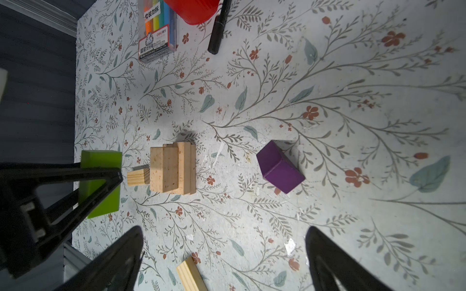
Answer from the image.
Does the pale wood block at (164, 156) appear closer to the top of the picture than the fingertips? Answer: Yes.
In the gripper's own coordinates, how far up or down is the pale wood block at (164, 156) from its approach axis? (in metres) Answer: The up/down move of the end effector in its own frame that lines it up with the pale wood block at (164, 156) is 0.03 m down.
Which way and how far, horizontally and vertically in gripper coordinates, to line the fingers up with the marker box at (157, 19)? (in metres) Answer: To line the gripper up with the marker box at (157, 19) in its own frame, it should move 0.12 m to the left and 0.14 m up.
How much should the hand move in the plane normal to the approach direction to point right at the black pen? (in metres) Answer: Move the gripper 0.02 m to the left and 0.09 m up.
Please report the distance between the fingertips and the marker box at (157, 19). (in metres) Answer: The marker box is 0.36 m away.
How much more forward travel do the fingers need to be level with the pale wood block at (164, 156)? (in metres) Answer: Estimated 0.14 m.
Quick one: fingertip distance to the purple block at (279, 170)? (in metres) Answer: Distance is 0.11 m.
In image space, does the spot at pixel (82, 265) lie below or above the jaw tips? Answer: In the picture, the spot at pixel (82, 265) is below the jaw tips.
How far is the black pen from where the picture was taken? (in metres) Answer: Around 0.25 m.
